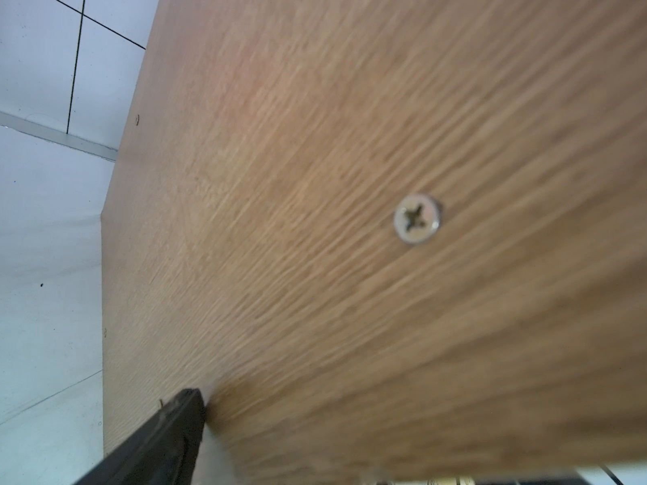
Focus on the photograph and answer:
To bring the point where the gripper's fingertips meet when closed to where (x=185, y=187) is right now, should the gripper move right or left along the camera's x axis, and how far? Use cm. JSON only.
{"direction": "left", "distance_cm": 6.5}

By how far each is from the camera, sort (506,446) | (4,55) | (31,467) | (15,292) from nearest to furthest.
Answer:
(506,446)
(31,467)
(15,292)
(4,55)

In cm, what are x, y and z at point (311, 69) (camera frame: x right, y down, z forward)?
(-0.3, -4.1, 6.9)

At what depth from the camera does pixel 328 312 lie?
63 mm

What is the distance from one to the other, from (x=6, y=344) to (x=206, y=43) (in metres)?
0.285

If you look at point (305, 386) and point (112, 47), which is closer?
point (305, 386)

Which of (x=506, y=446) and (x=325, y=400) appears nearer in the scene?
(x=506, y=446)

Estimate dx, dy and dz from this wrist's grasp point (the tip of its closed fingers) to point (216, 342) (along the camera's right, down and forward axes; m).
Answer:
(-0.037, -0.015, 0.005)

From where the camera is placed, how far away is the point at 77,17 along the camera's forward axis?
0.864ft

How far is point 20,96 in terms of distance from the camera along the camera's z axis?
11.58 inches

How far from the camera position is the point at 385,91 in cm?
5.4

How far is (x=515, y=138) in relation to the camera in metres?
0.043

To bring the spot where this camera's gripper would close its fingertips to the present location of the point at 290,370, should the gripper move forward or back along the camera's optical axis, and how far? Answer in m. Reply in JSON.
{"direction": "back", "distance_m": 0.024}

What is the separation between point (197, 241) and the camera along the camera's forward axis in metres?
0.116

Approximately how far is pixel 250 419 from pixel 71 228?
0.339 metres

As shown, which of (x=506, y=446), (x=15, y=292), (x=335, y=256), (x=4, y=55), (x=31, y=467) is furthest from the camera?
(x=4, y=55)

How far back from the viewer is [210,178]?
4.33 inches

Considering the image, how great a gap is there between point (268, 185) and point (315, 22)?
1.61 inches

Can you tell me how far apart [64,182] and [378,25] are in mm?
408

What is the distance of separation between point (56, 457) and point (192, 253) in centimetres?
23.4

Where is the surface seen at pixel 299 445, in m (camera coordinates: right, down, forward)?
(-0.006, 0.048, 0.068)

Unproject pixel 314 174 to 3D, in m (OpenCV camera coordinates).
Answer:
(-0.002, -0.016, 0.066)

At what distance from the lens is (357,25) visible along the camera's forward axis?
59 millimetres

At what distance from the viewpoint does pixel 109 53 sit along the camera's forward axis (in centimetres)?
29.2

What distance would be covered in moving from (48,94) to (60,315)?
0.241m

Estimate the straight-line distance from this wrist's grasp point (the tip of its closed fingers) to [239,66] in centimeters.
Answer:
11.4

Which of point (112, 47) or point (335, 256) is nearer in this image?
point (335, 256)
